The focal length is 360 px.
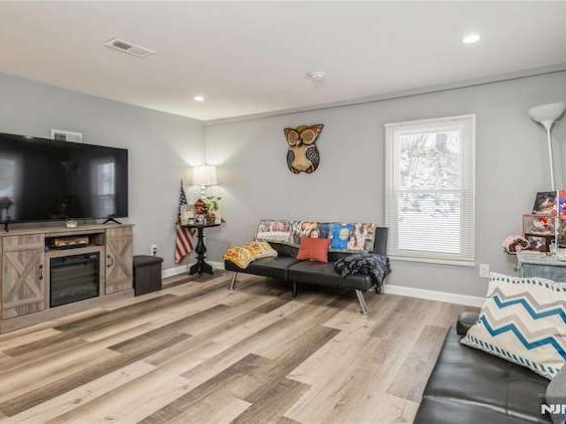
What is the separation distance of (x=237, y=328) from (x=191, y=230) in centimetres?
281

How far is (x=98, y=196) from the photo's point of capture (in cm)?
423

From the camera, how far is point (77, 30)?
8.84 ft

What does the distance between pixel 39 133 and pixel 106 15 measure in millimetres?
2118

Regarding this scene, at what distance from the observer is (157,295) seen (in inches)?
175

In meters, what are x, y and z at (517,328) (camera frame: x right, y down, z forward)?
(1.08, 0.54, 1.64)

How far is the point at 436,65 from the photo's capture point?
342 cm

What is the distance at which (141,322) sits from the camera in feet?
11.4

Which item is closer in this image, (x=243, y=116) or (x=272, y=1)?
(x=272, y=1)

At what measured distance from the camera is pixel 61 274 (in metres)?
3.71

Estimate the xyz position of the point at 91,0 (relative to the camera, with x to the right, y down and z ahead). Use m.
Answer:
(-1.24, -1.36, 2.30)

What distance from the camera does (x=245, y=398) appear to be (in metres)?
2.17

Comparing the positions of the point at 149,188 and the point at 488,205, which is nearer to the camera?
the point at 488,205

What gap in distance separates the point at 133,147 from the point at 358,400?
424 cm

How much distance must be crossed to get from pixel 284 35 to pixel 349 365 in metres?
2.55

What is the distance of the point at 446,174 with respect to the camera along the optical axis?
4.06 meters

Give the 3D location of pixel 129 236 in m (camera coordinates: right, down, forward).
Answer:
(-1.88, 0.30, 4.34)

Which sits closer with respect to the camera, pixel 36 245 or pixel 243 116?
pixel 36 245

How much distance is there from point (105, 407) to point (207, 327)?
4.27 ft

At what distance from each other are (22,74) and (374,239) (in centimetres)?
423

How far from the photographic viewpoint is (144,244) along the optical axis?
5093 mm

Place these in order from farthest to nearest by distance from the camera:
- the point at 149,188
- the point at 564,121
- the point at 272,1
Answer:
1. the point at 149,188
2. the point at 564,121
3. the point at 272,1

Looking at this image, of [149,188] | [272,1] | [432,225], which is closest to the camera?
[272,1]
